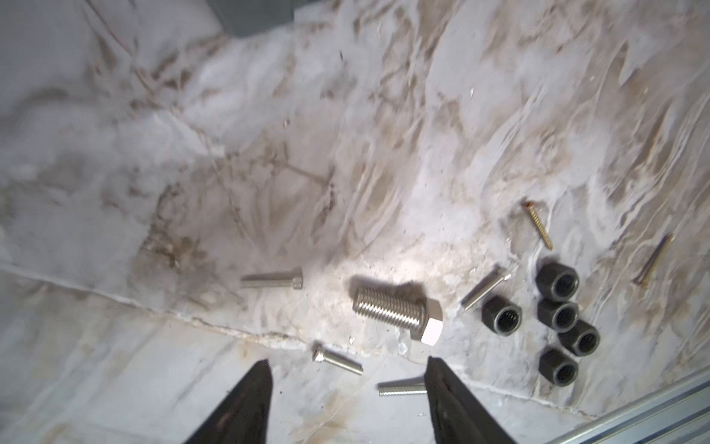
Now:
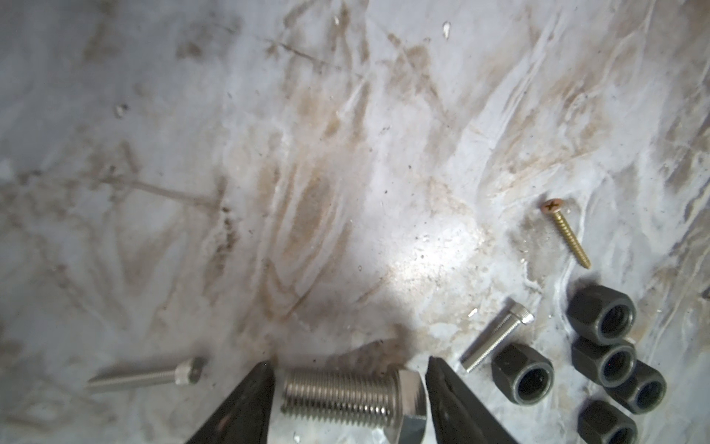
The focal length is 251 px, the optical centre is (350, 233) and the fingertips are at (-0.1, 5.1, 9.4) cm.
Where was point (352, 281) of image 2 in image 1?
[398, 238]
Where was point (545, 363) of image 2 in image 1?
[517, 307]
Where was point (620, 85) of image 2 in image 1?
[578, 132]
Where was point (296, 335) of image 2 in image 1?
[361, 269]
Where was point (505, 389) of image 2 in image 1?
[489, 323]
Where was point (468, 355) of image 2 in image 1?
[466, 299]
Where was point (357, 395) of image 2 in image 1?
[401, 308]
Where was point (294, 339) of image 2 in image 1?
[359, 272]
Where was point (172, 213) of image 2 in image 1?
[302, 184]
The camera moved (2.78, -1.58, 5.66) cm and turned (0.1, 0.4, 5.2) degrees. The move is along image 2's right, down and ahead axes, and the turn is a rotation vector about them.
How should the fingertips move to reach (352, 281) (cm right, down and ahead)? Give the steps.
Match in image 1: (398, 238)
Lens distortion: small
Corrected for the turn = (398, 238) rotated by (-0.1, -0.4, -5.2) degrees = (396, 234)
Disparity in y = 234 - 281 = -47 px
Pixels from centre = 234 - 233 = 1 px
Depth = (focal length * move down - pixels from centre * move ahead) / disparity = (251 * (-1.58) - 1 * 5.66) / (-47) = (-396.58 - 5.66) / (-47) = -402.24 / (-47) = 8.6 cm
Right of the camera = (x - centre x) * depth / focal length = (352 - 350) * 8.6 / 251 = 0.1 cm
Down from the camera = (y - centre y) * depth / focal length = (281 - 233) * 8.6 / 251 = 1.6 cm
From the fingertips = (right, down, depth) - fingertips = (0.1, 1.6, 8.6) - (-0.1, 5.1, 9.4) = (0.2, -3.5, -0.8) cm
Between the fingers? no
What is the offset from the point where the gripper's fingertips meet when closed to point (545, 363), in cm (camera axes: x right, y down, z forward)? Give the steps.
Match in image 1: (517, 307)
Lens distortion: small
Corrected for the turn = (517, 307) rotated by (-0.1, -0.4, -5.2) degrees = (521, 292)
Disparity in y = 292 - 363 = -71 px
Pixels from centre = 292 - 233 = 59 px
Depth = (focal length * move down - pixels from centre * move ahead) / disparity = (251 * (-1.58) - 59 * 5.66) / (-71) = (-396.58 - 333.94) / (-71) = -730.52 / (-71) = 10.3 cm
Right of the camera ≈ 8.0 cm
Down from the camera ≈ 5.0 cm
From the fingertips = (right, down, depth) - fingertips = (8.0, 5.0, 10.3) - (-0.1, 5.1, 9.4) = (8.1, -0.1, 0.9) cm
Between the fingers? no
